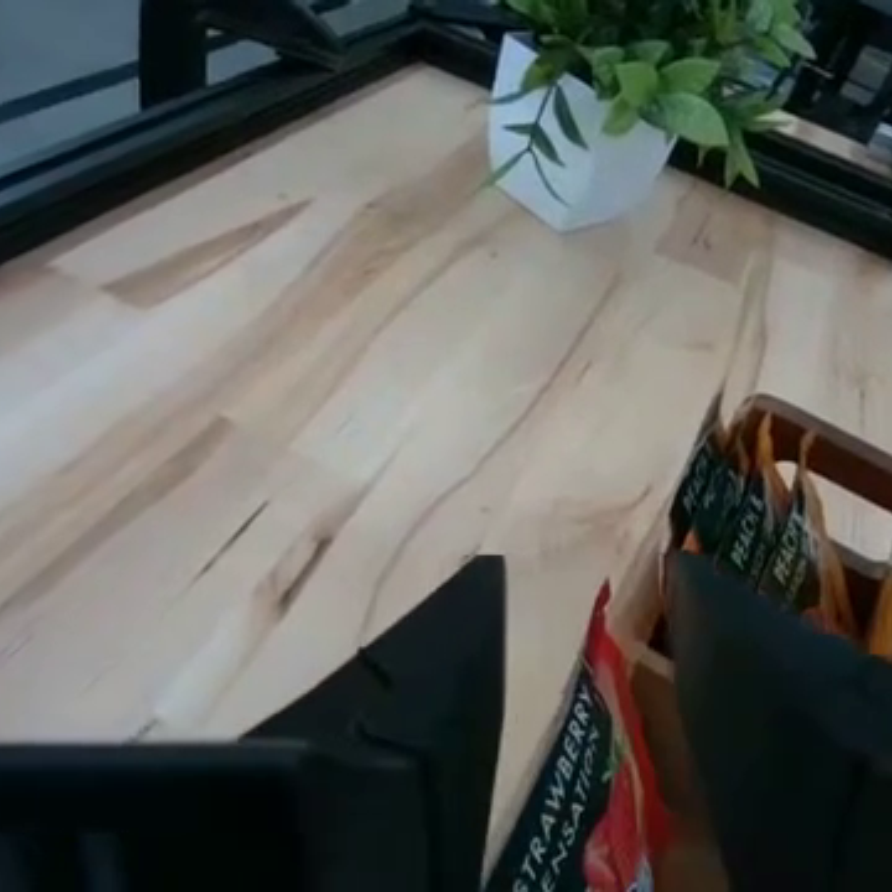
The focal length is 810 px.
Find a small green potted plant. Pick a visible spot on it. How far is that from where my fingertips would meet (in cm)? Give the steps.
Where the fingertips would meet: at (595, 595), depth: about 11.0 cm
Small green potted plant: at (633, 75), depth: about 28.3 cm
Forward = object depth - fingertip depth = 28.3 - 11.0 = 17.3 cm
Right of the fingertips: about 2.9 cm
Down from the fingertips: about -15.3 cm
Distance = sqrt(forward^2 + right^2 + down^2) = sqrt(17.3^2 + 2.9^2 + (-15.3)^2) = 23.3 cm
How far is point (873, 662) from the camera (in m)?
0.073
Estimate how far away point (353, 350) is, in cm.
27.7
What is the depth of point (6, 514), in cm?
19.8
